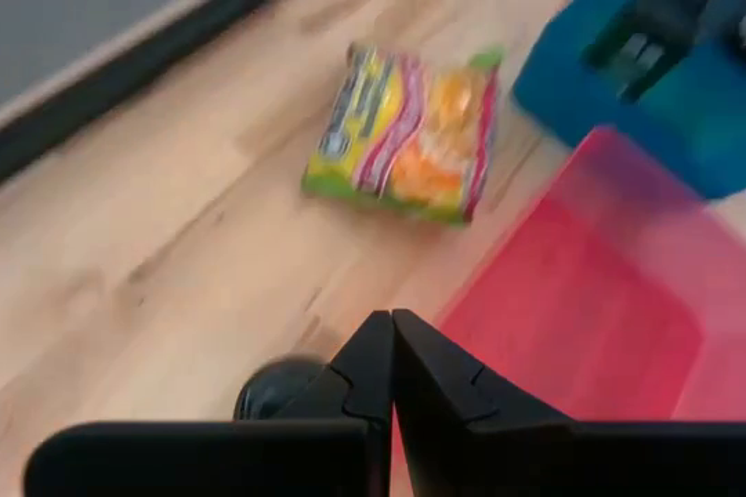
(1) from the fingertips, is the spice jar at [279, 391] under 5 centimeters away
Yes or no?
Solution: No
